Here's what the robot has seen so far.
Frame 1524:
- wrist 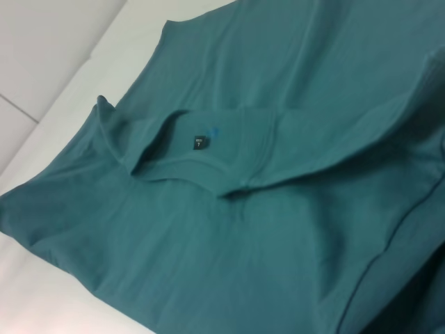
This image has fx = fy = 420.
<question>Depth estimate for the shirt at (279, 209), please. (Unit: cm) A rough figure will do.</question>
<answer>29cm.</answer>
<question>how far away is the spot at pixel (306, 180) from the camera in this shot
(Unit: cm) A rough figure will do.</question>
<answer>29cm.</answer>
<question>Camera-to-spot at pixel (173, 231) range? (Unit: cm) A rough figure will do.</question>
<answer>35cm.</answer>
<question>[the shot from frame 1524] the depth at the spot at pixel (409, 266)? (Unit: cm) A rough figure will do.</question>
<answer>21cm.</answer>
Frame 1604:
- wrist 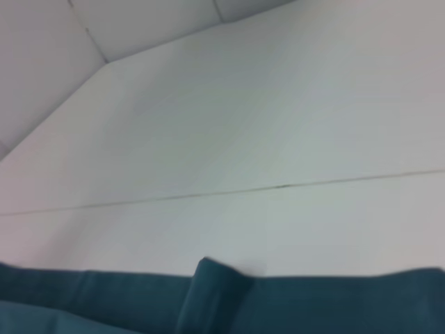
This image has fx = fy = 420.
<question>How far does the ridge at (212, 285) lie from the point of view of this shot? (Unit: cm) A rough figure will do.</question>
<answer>34cm.</answer>
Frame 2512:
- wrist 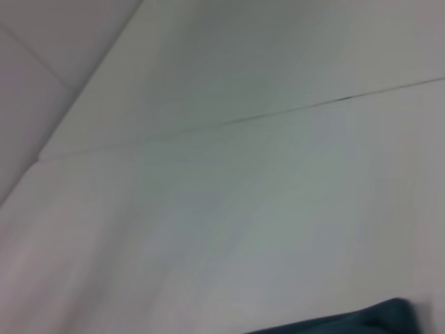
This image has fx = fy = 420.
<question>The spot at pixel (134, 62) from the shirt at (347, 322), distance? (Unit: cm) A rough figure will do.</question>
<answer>76cm.</answer>
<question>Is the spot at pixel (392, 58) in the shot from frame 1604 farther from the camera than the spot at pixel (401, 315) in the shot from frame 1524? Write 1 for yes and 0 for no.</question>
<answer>1</answer>
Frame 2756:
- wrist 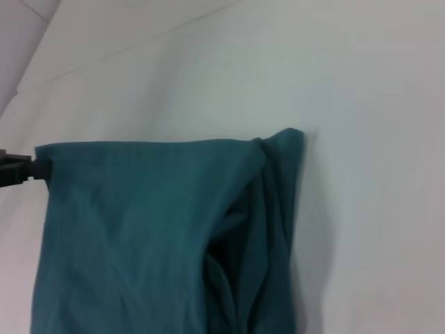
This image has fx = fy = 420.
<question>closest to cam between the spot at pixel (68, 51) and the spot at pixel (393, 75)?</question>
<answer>The spot at pixel (393, 75).</answer>
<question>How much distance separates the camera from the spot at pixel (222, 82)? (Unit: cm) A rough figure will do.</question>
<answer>44cm.</answer>
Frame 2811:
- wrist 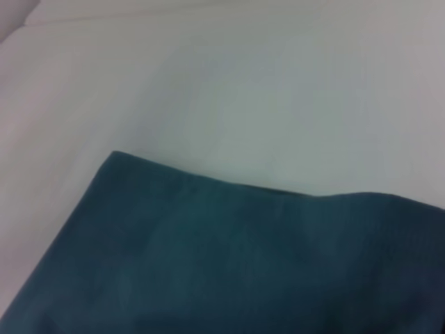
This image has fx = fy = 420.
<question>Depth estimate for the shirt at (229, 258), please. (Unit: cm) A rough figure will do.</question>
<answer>24cm.</answer>
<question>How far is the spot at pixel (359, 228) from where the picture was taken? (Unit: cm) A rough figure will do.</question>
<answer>22cm.</answer>
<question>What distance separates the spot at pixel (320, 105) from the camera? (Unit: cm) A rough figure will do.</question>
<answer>29cm.</answer>
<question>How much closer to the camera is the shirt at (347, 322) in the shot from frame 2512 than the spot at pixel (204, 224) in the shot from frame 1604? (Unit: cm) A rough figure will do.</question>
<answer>14cm.</answer>
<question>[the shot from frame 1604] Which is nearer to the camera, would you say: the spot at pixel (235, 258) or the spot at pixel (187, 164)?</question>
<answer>The spot at pixel (235, 258).</answer>
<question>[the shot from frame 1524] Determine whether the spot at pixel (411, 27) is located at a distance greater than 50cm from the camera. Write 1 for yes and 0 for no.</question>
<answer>0</answer>
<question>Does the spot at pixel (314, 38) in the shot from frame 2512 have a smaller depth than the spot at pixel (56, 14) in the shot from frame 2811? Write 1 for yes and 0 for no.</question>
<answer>1</answer>
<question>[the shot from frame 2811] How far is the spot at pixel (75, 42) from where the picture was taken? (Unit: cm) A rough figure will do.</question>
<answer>58cm.</answer>
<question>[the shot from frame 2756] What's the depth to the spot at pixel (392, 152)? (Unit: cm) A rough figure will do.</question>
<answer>28cm.</answer>
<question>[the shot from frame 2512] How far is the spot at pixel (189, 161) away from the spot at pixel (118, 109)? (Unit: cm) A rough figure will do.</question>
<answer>32cm.</answer>
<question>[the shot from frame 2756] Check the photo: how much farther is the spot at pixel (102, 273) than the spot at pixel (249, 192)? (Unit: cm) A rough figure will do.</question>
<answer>6cm.</answer>
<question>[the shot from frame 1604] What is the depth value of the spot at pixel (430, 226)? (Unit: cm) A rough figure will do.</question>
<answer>30cm.</answer>
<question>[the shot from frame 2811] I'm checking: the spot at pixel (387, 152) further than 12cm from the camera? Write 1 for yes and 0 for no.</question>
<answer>1</answer>
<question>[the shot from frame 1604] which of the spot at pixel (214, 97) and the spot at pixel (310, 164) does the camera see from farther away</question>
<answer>The spot at pixel (214, 97).</answer>
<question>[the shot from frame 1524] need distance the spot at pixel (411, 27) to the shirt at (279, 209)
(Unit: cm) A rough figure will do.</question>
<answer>17cm.</answer>
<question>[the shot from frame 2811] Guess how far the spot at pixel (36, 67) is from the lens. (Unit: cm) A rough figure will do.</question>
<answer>59cm.</answer>
